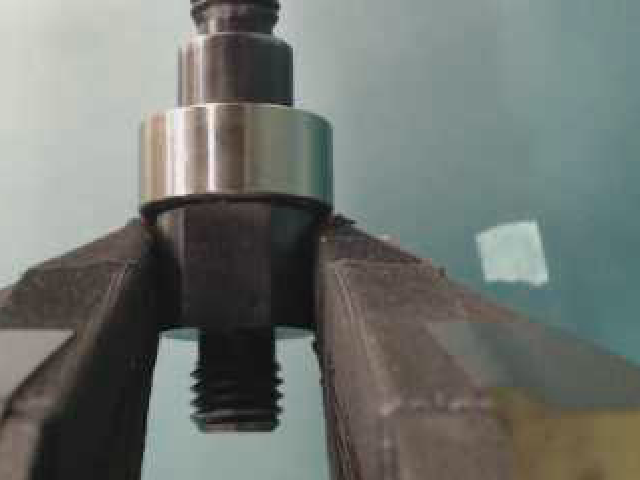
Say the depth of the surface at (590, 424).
7.5 cm
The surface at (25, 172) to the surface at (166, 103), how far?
3.2 cm
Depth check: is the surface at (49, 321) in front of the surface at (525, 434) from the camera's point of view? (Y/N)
N
